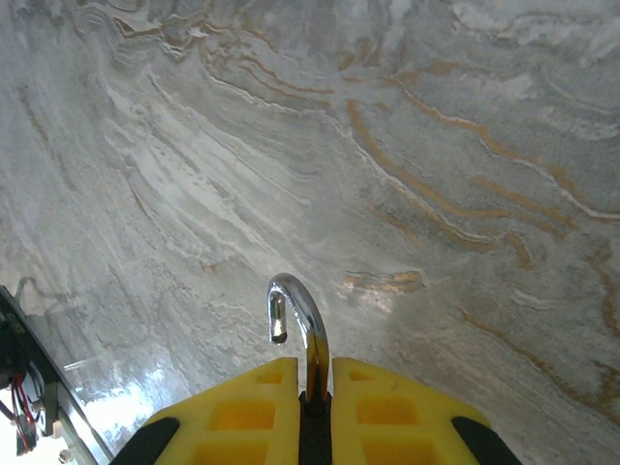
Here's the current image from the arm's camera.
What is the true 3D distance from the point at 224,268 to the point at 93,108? 134 millimeters
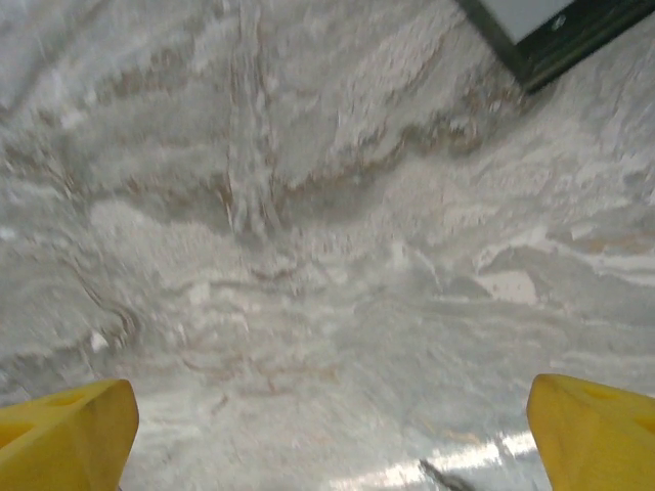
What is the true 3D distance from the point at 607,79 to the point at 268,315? 263 millimeters
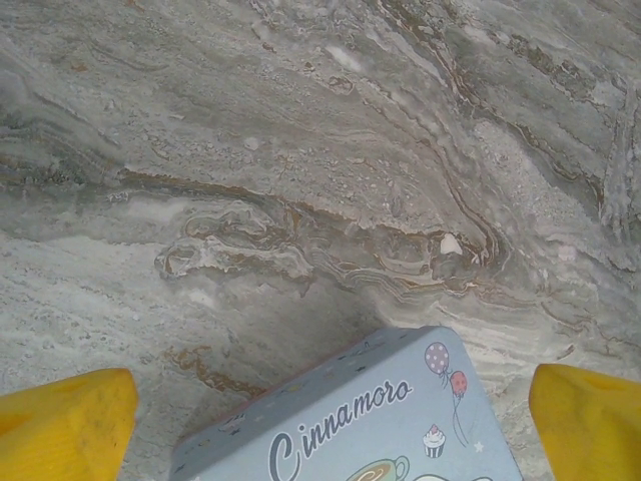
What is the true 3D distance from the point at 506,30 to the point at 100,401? 469 millimeters
